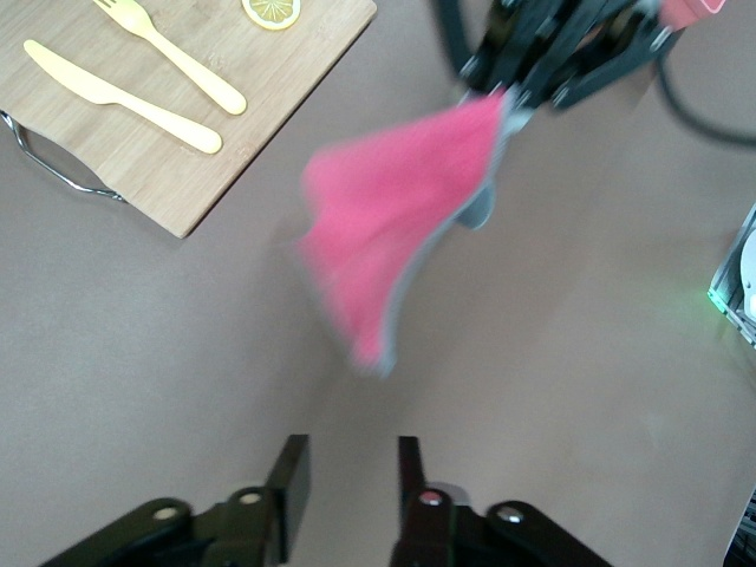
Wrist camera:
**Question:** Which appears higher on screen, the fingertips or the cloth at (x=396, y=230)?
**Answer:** The cloth at (x=396, y=230).

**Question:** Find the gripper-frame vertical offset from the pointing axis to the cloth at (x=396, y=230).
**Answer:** 8.6 centimetres up.

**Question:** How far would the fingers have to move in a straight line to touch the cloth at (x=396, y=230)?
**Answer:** 12.3 centimetres.

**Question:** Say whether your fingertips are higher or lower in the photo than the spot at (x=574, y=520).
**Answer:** Higher.

